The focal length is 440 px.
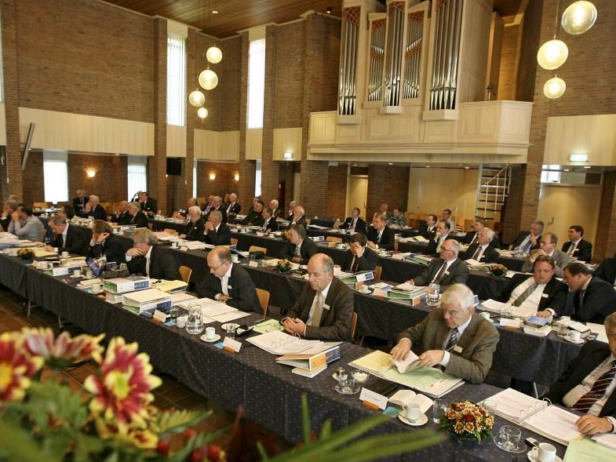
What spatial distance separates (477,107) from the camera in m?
10.6

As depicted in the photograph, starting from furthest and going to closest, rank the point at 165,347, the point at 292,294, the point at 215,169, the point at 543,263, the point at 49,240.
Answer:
the point at 215,169 → the point at 49,240 → the point at 292,294 → the point at 543,263 → the point at 165,347

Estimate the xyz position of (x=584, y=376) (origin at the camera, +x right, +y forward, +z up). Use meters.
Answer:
(1.80, 2.93, -0.95)

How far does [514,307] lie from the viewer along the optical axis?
4.60m

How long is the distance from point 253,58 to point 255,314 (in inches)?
555

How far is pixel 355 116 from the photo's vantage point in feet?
41.7

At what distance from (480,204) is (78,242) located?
32.4ft

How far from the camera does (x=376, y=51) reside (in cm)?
1242

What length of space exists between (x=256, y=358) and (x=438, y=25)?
10621mm

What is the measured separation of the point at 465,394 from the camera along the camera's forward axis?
270 cm

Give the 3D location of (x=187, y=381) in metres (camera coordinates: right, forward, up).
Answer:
(-0.97, 3.51, -1.20)

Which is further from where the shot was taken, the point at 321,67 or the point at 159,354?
the point at 321,67

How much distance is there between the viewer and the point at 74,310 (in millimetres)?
4785

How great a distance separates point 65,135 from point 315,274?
511 inches

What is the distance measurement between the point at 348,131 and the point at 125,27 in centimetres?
849

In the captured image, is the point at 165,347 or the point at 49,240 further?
the point at 49,240

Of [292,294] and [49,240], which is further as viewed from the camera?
[49,240]

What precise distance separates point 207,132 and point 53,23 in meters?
6.10

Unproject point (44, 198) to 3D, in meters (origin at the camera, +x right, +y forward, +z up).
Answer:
(-8.80, 14.59, 1.07)

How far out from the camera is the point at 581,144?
10.4 m

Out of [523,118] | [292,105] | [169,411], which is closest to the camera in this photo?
[169,411]

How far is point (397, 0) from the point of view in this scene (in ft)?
38.3

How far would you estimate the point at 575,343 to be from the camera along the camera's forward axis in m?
3.79
